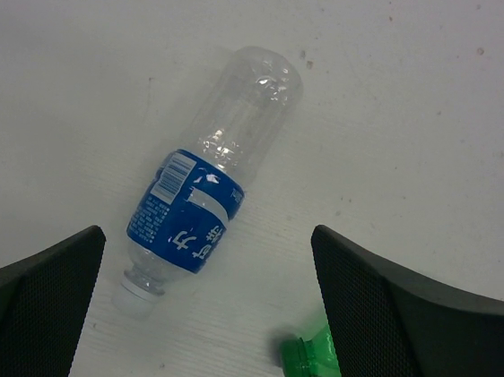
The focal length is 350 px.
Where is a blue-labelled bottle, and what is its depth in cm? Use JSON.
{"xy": [184, 213], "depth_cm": 22.5}
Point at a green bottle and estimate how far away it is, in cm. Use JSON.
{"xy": [308, 360], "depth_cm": 26.3}
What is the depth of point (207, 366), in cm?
27.8
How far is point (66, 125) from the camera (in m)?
0.283
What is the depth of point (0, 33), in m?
0.284
